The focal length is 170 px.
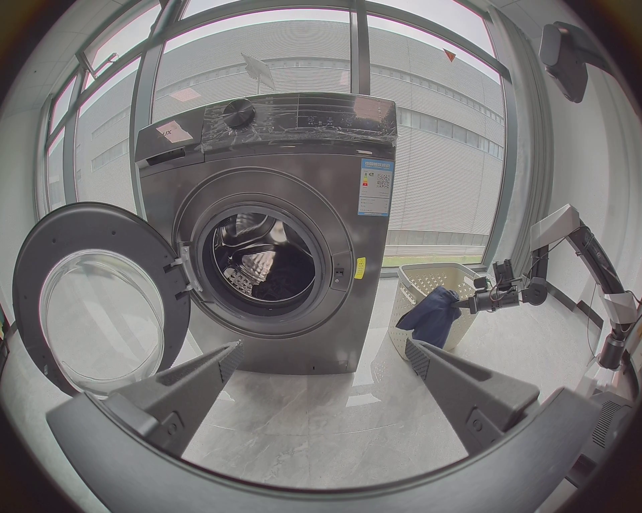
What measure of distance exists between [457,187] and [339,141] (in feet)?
4.344

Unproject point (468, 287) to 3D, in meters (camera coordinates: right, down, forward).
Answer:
(0.685, 0.150, 0.649)

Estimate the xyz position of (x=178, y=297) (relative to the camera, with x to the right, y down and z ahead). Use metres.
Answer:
(-0.350, 0.103, 0.343)

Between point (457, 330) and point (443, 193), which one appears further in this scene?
point (443, 193)

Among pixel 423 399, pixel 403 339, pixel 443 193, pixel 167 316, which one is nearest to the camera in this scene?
pixel 167 316

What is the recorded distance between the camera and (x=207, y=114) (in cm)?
23.9

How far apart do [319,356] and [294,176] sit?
52.8 cm

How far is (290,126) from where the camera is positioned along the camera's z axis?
0.842 ft

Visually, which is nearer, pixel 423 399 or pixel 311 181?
pixel 311 181

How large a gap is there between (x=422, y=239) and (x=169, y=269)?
57.75 inches

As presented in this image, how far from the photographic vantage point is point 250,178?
304 mm

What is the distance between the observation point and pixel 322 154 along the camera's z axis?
28.5cm

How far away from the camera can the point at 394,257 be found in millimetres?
1283

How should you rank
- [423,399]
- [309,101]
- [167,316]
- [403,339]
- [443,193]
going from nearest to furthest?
[309,101]
[167,316]
[423,399]
[403,339]
[443,193]

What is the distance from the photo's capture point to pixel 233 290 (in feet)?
1.599

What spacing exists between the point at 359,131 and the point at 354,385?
2.498 feet

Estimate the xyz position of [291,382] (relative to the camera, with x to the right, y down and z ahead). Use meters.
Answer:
(-0.112, 0.477, 0.556)

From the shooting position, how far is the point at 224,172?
291 mm

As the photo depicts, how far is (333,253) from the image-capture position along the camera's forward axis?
0.381 m

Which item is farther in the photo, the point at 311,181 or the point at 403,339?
the point at 403,339

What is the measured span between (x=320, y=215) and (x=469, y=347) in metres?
0.957

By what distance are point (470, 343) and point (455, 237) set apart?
36.89 inches

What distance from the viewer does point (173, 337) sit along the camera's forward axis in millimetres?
331
